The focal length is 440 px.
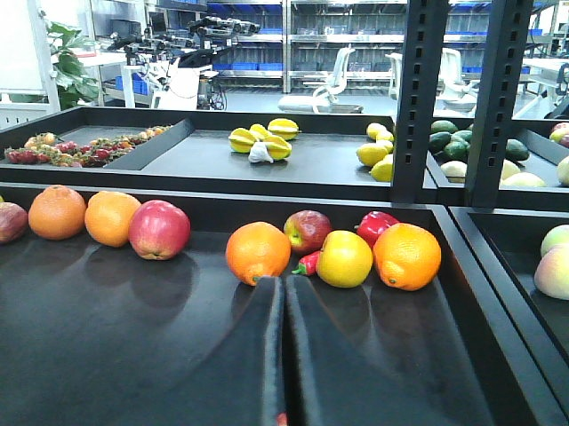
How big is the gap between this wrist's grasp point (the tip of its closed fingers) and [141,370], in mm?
423

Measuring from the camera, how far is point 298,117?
1.516m

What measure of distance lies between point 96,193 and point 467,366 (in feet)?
2.194

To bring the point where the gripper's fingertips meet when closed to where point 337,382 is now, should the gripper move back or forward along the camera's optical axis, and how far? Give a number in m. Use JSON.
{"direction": "back", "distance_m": 0.051}

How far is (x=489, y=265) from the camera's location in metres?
0.578

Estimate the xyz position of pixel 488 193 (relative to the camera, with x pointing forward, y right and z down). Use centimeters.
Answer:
(75.1, 34.4, -0.6)

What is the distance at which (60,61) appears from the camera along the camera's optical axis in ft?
7.944

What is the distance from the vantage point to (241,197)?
794 mm

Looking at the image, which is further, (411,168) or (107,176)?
(107,176)

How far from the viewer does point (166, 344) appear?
1.705 feet

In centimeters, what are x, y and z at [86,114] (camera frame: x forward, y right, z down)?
(162.5, -73.1, -30.4)

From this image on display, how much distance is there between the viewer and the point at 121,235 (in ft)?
2.373

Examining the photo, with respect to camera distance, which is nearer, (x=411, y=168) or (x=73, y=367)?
(x=73, y=367)

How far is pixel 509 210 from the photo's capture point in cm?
74.2

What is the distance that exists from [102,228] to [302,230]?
1.069 ft

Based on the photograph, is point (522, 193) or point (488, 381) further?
point (522, 193)

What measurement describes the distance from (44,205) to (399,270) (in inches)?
23.07

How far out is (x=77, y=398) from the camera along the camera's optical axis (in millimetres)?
444

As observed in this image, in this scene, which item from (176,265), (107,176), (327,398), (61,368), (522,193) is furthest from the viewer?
(107,176)

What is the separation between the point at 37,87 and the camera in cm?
149.4

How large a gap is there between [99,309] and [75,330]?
0.154 ft

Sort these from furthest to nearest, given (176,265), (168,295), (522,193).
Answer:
(522,193)
(176,265)
(168,295)

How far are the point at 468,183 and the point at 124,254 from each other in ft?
1.994

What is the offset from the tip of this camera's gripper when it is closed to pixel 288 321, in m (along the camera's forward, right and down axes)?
(-0.024, 0.001, -0.003)

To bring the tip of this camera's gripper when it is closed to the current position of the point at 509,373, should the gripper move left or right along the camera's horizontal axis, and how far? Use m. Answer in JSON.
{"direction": "right", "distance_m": 0.203}

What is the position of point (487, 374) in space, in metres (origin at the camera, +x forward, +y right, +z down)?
(0.451, 0.205, 0.181)

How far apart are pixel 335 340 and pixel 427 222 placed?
27.67 inches
